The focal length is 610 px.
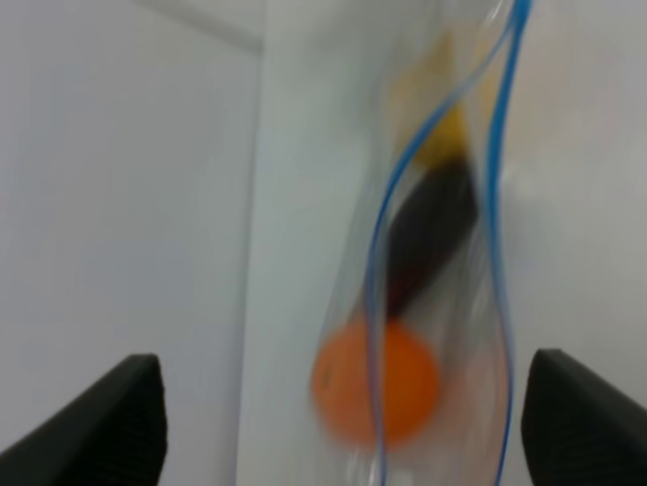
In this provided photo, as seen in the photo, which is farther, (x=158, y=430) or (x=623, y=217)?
(x=623, y=217)

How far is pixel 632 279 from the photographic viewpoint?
318mm

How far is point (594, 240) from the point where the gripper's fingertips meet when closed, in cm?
26.0

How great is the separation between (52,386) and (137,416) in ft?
1.310

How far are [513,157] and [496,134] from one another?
0.068 ft

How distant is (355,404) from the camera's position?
0.420 m

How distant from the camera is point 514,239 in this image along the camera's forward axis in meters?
0.374

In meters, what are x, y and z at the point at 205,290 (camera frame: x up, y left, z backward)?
(-0.040, 0.113, -0.561)

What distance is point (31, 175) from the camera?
49.8 centimetres

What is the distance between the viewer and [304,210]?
0.537 metres

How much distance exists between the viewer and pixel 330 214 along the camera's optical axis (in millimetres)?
512

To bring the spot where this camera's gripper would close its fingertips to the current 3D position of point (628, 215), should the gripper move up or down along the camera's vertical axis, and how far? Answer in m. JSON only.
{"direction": "up", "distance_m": 0.047}

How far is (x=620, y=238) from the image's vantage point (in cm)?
32.8

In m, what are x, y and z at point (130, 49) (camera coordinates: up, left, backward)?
(0.186, 0.187, -0.583)

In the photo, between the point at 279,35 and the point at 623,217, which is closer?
the point at 623,217

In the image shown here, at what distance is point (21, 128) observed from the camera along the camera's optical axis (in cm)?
50.2

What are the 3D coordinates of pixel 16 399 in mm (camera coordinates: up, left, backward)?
(-109, 224, -444)

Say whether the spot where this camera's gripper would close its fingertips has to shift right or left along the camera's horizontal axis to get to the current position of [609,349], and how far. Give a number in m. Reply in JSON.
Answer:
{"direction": "right", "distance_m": 0.138}

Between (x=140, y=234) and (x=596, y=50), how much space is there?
38.3 cm

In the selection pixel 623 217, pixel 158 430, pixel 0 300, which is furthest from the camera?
pixel 0 300

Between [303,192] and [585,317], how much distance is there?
28.0 centimetres

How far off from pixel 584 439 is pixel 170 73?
574mm

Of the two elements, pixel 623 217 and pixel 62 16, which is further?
pixel 62 16

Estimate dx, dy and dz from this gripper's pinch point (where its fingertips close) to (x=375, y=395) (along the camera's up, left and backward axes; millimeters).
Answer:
(-67, -27, -277)

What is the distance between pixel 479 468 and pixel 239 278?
309 millimetres

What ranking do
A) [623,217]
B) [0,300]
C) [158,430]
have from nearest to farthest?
[158,430]
[623,217]
[0,300]

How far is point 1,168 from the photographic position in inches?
19.01
